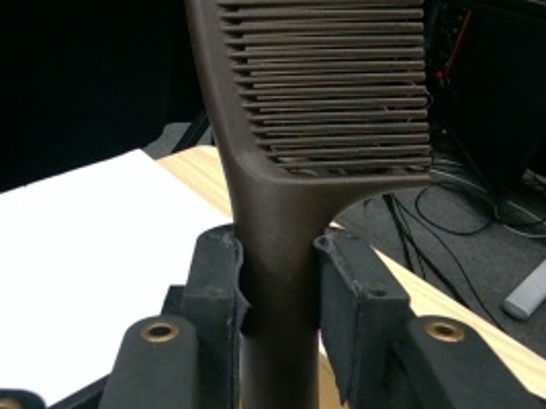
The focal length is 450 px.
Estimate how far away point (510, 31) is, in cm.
135.2
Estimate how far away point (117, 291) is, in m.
0.319
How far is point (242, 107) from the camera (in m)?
0.094
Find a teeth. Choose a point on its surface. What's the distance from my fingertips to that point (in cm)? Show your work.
Where the fingertips would meet: at (275, 262), depth ~ 11.2 cm
Teeth: at (326, 54), depth ~ 9.4 cm
Forward = object depth - fingertip depth = 9.4 - 11.2 = -1.8 cm
Right of the fingertips ~ 0.9 cm
Down from the fingertips ~ -4.5 cm
Total distance = sqrt(forward**2 + right**2 + down**2) = sqrt((-1.8)**2 + 0.9**2 + (-4.5)**2) = 4.9 cm
